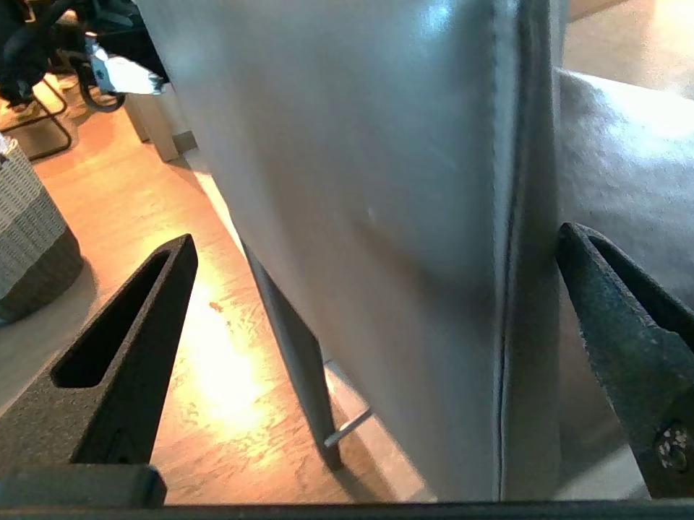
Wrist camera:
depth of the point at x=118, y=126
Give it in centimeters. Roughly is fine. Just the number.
218
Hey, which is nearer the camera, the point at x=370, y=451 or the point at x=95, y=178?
point at x=370, y=451
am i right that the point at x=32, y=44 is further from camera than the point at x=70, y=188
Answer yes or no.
no
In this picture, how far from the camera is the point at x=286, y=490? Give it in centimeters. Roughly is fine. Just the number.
79
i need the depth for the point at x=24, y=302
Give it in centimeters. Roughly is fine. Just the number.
120
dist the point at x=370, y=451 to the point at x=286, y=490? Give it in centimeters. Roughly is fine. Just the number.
16
